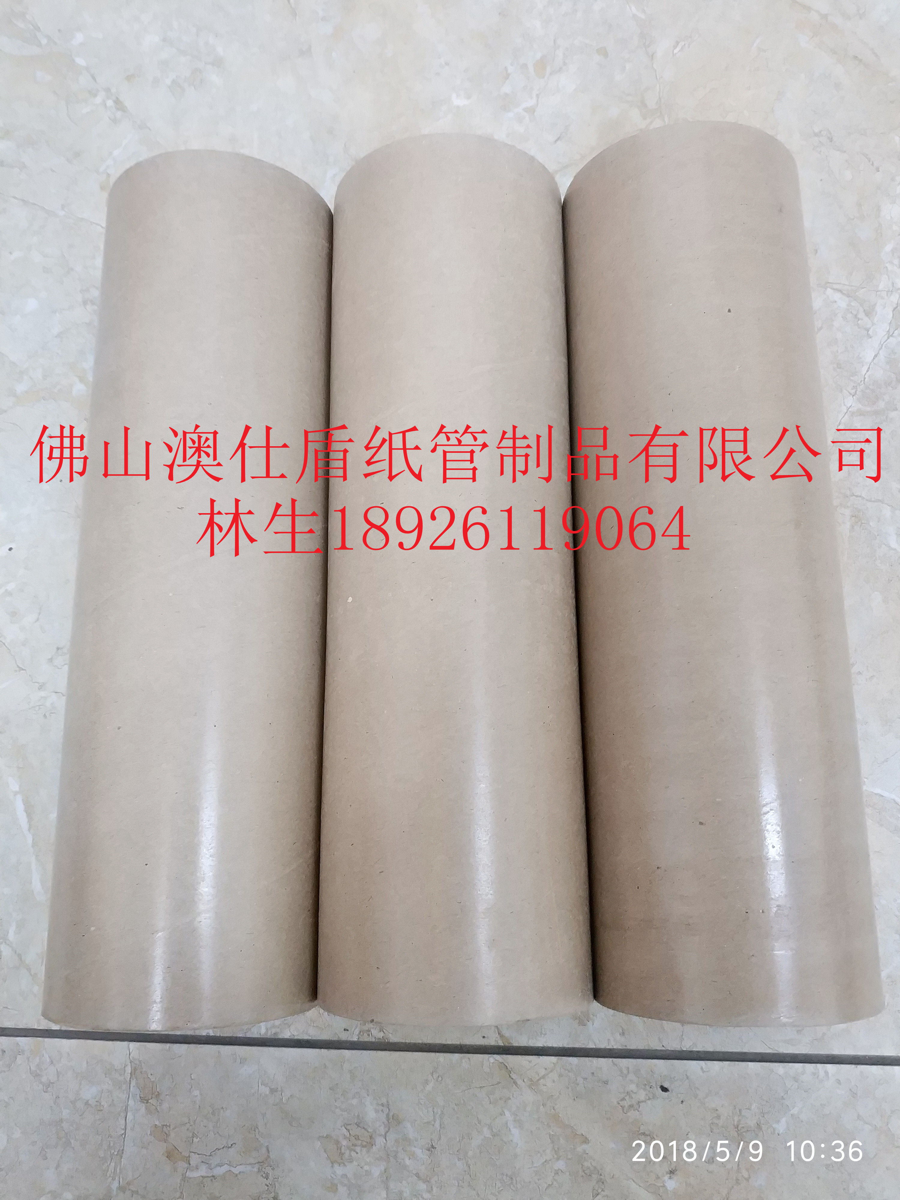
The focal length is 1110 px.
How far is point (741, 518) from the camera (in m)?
0.379
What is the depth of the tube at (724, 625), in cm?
42.7
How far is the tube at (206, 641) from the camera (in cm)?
43.6
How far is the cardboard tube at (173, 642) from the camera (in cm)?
43.6
